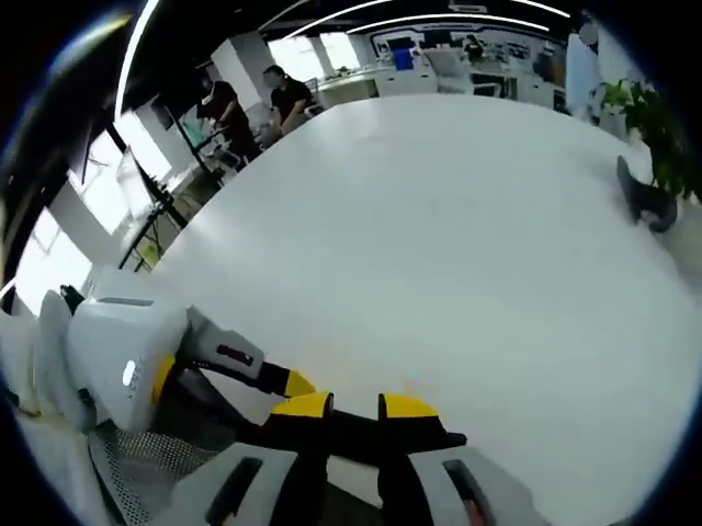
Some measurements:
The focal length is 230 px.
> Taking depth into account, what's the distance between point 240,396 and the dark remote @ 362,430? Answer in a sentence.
The 3D distance between point 240,396 and the dark remote @ 362,430 comes to 5.4 inches.
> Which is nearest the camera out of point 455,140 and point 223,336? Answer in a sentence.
Checking point 455,140 against point 223,336, the one with less depth is point 223,336.
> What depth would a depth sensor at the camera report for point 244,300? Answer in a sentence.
From the viewpoint of this photo, point 244,300 is 11.3 inches away.
